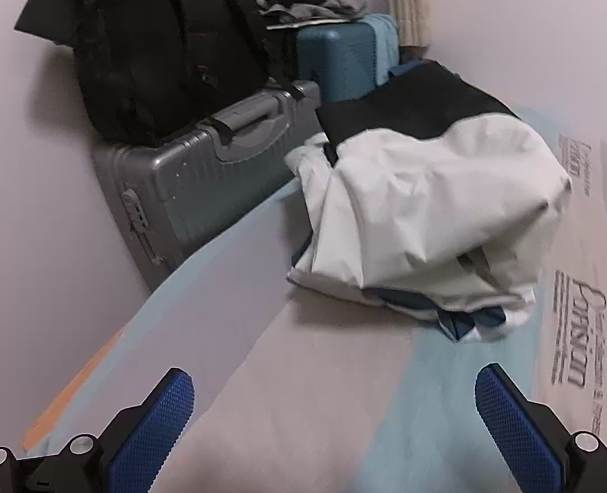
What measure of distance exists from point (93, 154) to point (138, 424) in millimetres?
922

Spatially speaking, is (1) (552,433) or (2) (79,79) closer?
(1) (552,433)

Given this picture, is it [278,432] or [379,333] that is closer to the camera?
[278,432]

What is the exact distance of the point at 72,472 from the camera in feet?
0.17

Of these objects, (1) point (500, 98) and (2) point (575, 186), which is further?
(1) point (500, 98)

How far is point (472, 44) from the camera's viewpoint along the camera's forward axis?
0.94 m

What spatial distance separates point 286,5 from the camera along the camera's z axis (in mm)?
887

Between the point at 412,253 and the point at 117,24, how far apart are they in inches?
27.01

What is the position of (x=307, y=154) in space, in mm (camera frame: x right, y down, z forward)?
(5, -136, 507)

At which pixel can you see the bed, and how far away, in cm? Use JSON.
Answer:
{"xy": [278, 443], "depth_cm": 32.9}

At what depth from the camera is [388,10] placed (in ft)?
3.36

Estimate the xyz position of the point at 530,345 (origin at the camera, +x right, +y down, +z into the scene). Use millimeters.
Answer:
(297, 126, 377)

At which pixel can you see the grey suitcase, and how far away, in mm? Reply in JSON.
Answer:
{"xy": [199, 169], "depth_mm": 699}

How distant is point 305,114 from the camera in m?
0.81

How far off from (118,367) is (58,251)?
0.57 metres

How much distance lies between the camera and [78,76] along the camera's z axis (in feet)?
1.95

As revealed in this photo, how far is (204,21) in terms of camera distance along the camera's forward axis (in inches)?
24.53

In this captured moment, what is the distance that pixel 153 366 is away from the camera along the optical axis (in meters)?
0.41

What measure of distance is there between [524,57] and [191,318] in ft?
3.90
